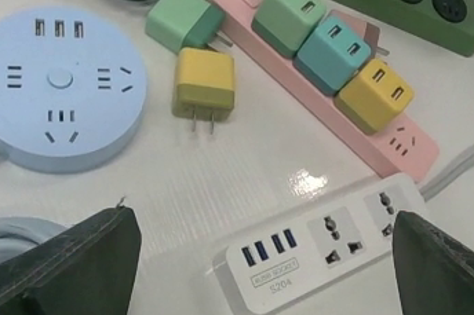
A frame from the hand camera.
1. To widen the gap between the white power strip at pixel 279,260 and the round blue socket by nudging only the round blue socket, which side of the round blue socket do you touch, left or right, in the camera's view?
right
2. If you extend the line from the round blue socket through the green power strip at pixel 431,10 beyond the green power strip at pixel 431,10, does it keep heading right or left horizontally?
right
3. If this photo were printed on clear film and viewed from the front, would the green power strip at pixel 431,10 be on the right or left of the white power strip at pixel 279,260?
right
